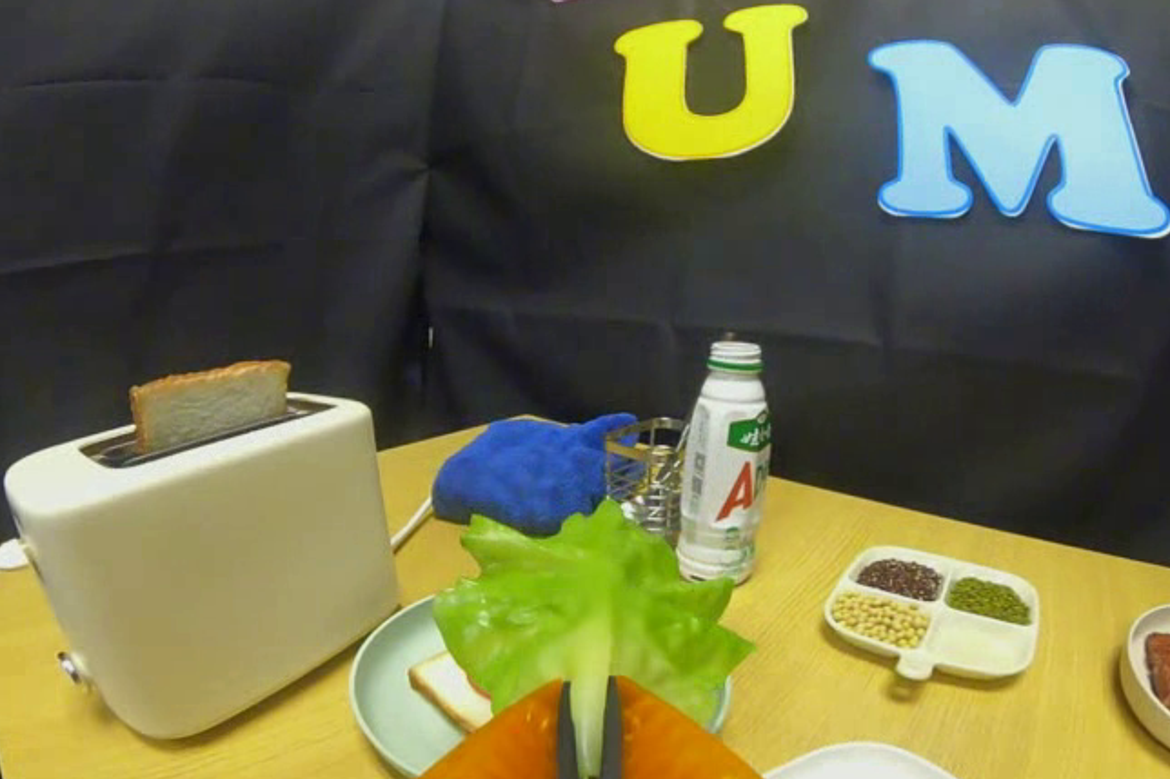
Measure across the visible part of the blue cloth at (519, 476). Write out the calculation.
Physical size ≈ 16.7 cm
Edge pixels: (433, 481), (606, 472)
Size in the image = √((606 - 433)² + (481 - 472)²) = 173 px
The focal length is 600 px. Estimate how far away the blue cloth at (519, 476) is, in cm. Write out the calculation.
Distance = focal length × physical size / size in the image = 600 × 16.7 / 173 = 57.9 cm
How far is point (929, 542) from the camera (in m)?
0.523
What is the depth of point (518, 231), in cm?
98.5
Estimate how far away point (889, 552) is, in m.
0.481
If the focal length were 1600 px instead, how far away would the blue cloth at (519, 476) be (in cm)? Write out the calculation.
Distance = focal length × physical size / size in the image = 1600 × 16.7 / 173 = 154.5 cm
